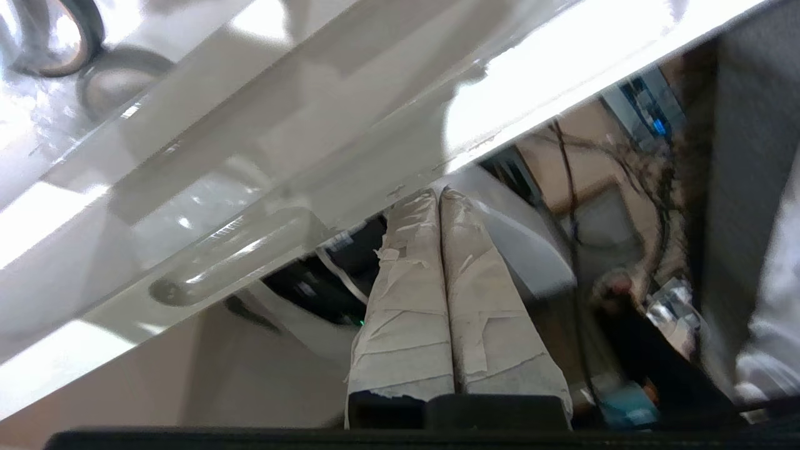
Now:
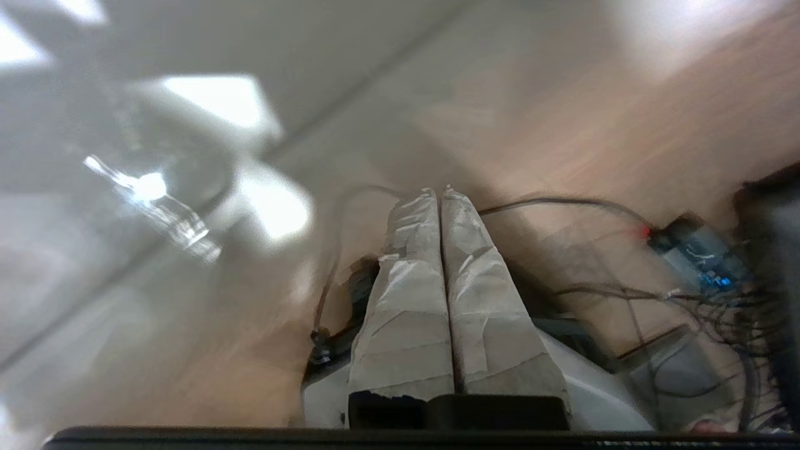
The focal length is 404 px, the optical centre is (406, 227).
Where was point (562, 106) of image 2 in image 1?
out of view
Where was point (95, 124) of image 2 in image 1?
out of view
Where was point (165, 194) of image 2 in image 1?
out of view
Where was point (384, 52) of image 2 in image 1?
out of view
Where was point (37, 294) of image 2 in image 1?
out of view
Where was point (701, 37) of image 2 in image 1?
out of view
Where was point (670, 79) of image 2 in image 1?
out of view
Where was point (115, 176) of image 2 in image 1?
out of view
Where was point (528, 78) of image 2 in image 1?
out of view
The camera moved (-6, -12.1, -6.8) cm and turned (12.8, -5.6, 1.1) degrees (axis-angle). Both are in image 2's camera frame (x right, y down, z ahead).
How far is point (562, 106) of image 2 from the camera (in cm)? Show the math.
Same point in image 1: out of view, so can't triangulate
Depth: about 67.0 cm
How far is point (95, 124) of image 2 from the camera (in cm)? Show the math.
Same point in image 1: out of view, so can't triangulate
Depth: about 66.0 cm
